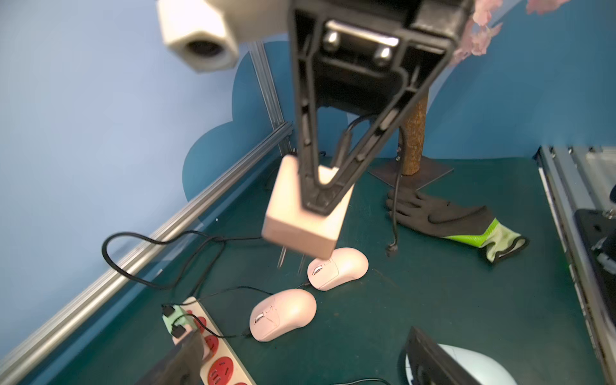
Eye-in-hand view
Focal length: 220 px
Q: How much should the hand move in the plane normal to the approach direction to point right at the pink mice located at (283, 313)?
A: 0.030 m to the left and 0.181 m down
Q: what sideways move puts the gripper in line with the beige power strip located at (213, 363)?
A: 0.122 m to the left
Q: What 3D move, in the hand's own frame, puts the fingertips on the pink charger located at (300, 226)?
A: 0.002 m to the left, 0.030 m up and 0.033 m forward
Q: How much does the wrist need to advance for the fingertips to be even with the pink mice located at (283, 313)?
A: about 0.154 m
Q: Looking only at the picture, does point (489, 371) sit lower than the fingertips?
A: yes
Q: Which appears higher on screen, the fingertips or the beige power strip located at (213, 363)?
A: the fingertips
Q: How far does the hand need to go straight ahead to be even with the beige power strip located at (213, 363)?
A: about 0.109 m
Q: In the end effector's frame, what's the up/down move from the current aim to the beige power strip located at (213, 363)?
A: 0.218 m down
